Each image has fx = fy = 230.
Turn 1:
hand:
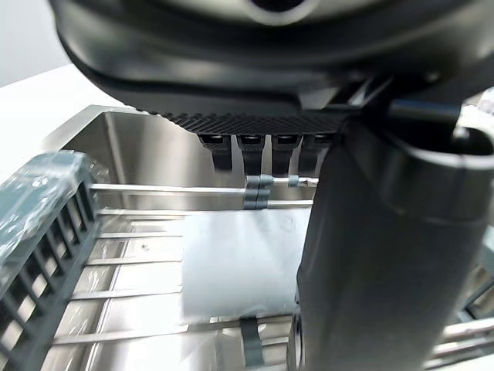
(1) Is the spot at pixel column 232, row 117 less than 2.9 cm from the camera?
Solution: no
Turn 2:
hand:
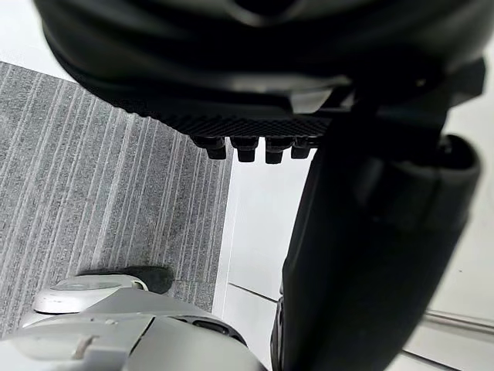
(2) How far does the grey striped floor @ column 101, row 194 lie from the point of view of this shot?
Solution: The camera is 55.7 cm from the grey striped floor @ column 101, row 194.
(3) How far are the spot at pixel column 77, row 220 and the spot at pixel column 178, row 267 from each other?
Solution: Around 25.2 cm, point to point.
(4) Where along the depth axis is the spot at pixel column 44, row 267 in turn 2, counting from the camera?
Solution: 49.3 cm, roughly.
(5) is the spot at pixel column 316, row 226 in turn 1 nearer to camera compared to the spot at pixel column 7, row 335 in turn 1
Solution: yes
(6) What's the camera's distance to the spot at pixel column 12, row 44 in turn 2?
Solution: It's 46.8 cm away.
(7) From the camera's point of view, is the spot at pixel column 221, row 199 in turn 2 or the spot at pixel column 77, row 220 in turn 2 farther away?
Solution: The spot at pixel column 221, row 199 in turn 2 is further.
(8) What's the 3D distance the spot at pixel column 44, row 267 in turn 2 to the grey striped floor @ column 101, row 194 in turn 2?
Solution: Best guess: 18.7 cm.
